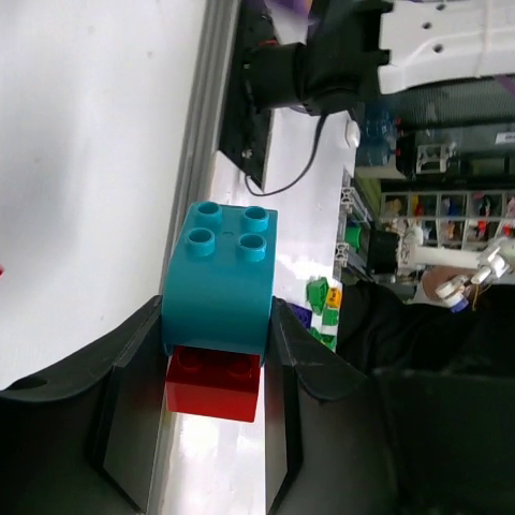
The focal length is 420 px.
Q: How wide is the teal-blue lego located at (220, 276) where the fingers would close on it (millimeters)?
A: 31 mm, roughly.
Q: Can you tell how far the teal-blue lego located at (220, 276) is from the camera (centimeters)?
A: About 12.4 cm from the camera.
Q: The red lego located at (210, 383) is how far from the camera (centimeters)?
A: Roughly 13.7 cm from the viewpoint.
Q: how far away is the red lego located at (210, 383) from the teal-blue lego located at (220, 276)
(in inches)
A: They're about 1.5 in apart.
